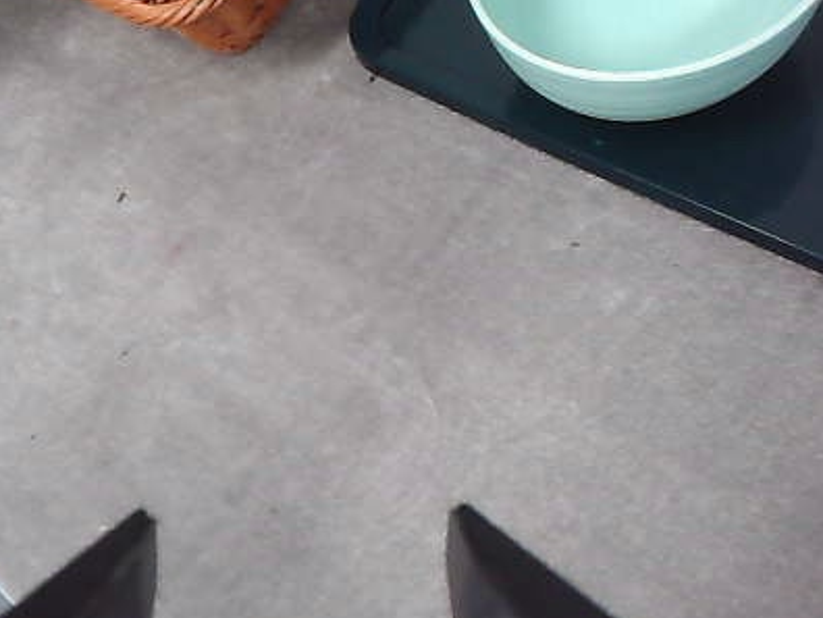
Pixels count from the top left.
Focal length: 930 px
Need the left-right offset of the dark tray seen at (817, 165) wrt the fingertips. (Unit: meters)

0.176 m right.

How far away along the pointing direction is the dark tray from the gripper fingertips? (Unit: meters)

Approx. 0.211 m.

